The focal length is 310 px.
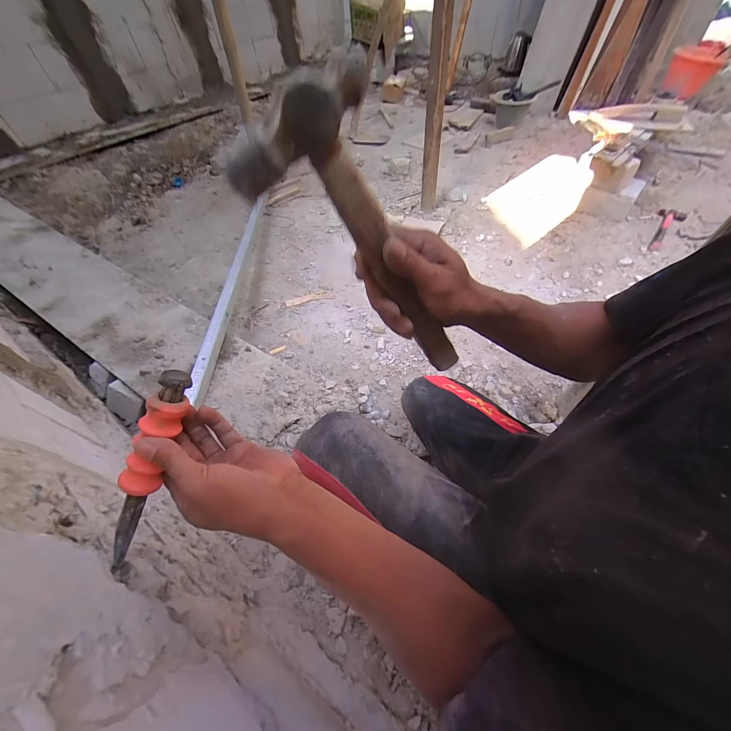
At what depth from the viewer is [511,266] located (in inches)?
46.81

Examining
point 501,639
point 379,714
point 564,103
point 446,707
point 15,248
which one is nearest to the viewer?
point 446,707

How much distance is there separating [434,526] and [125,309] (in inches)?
44.94

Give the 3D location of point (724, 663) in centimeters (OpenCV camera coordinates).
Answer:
(13.2, 11.0, 11.5)

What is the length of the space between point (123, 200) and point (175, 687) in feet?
7.106

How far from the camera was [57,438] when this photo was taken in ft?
1.624

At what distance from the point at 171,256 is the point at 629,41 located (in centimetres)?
250.7

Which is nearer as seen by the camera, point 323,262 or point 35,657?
point 35,657

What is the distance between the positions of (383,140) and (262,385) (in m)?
1.928

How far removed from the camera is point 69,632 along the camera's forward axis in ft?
0.636

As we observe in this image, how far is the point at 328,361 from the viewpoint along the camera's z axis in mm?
1000

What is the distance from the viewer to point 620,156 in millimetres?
1131

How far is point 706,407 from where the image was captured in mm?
157

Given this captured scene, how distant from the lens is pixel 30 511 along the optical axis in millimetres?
278

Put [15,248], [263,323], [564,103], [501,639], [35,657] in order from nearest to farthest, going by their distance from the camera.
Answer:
1. [35,657]
2. [501,639]
3. [263,323]
4. [15,248]
5. [564,103]

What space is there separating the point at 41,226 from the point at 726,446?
2092 mm

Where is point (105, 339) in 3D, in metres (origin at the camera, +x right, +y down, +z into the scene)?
(-0.755, -0.076, 0.910)

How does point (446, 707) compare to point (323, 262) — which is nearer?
point (446, 707)

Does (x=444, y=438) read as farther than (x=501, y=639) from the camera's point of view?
Yes

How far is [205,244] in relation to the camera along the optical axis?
4.455ft

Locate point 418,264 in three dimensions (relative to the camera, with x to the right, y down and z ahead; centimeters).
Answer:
(4.3, -8.2, 25.5)

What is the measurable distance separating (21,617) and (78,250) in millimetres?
1547

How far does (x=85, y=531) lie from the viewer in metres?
0.329
